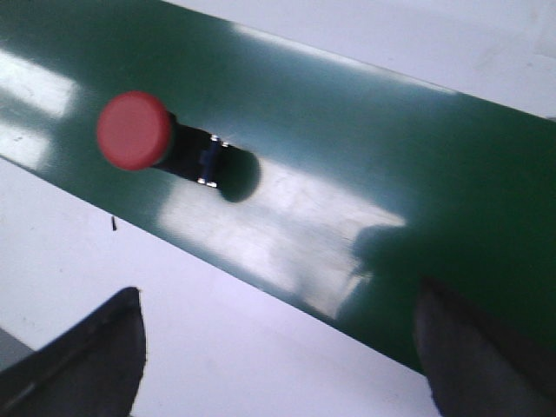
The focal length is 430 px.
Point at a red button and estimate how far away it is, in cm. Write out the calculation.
Location: (134, 128)
Edges: (133, 91), (133, 169)
Apparent size = 169 - 91 = 78 px
True size: about 3.3 cm
Distance from the camera = focal length * true size / apparent size = 430 * 3.3 / 78 = 18.2 cm
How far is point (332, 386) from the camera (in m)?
0.31
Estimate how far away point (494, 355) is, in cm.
7.7
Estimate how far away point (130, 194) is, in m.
0.28
